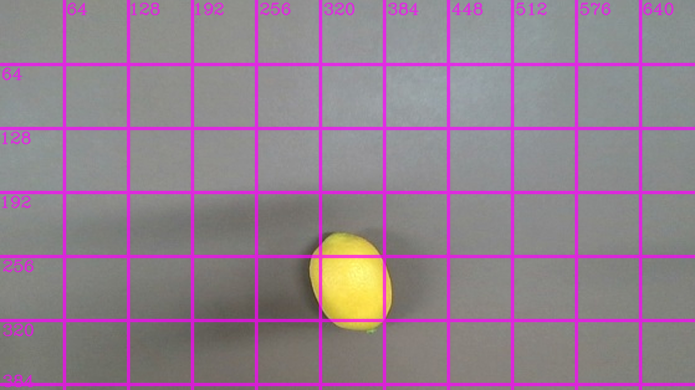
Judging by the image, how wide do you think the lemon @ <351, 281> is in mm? 68
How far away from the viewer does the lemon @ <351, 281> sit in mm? 387
